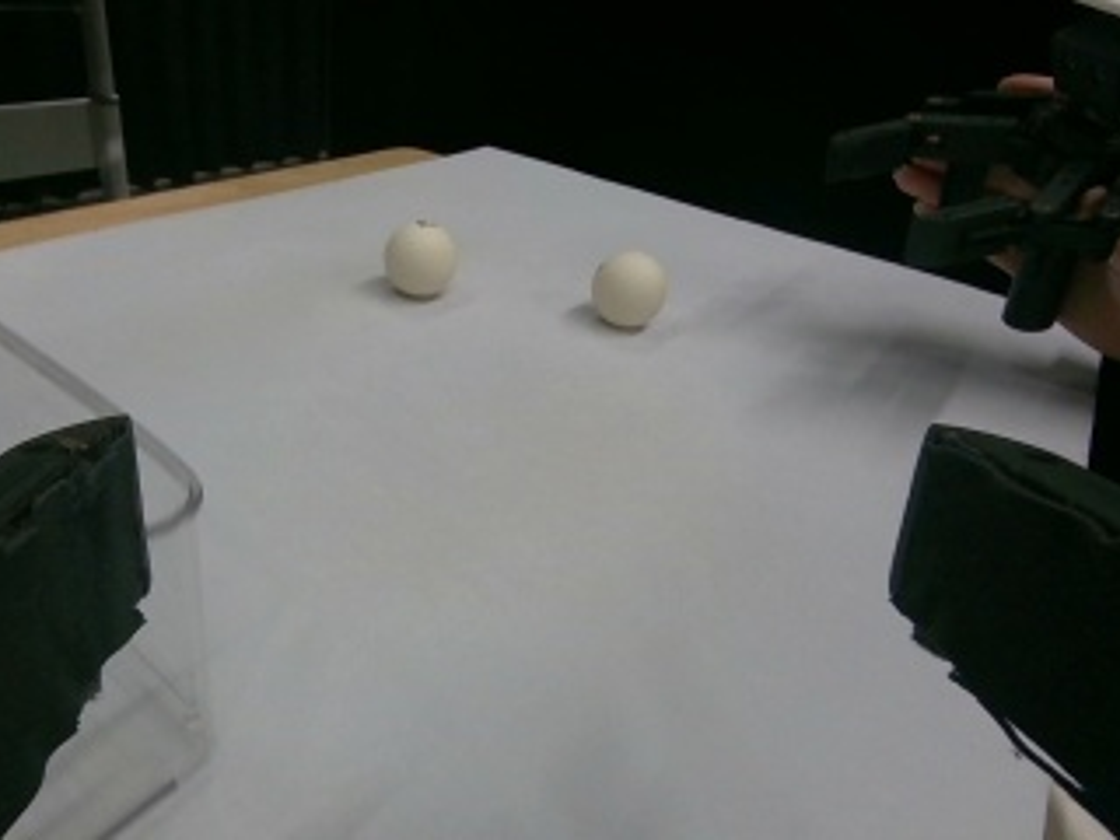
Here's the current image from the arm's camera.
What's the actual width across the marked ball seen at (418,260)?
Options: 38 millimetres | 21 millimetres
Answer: 38 millimetres
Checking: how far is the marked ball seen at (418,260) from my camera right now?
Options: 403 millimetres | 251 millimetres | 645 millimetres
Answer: 403 millimetres
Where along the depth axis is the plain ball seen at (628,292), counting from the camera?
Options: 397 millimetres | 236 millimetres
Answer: 397 millimetres
